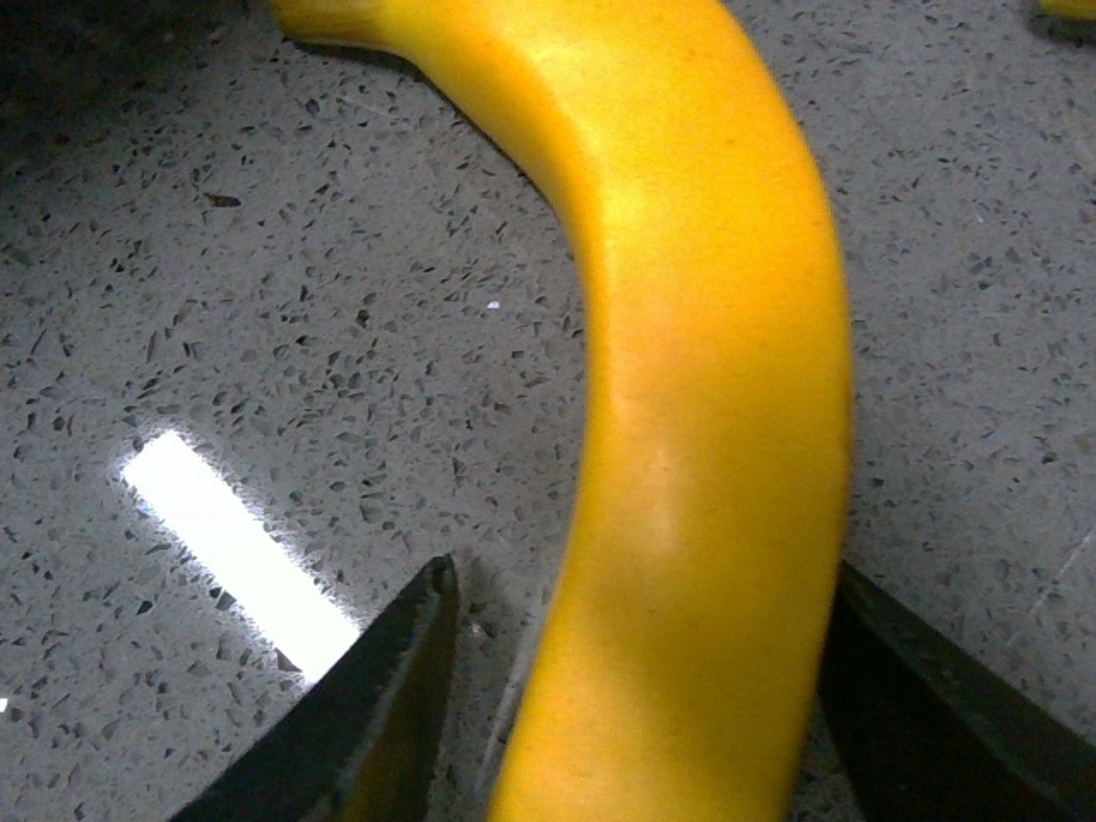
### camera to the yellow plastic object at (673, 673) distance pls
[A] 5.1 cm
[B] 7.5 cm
B

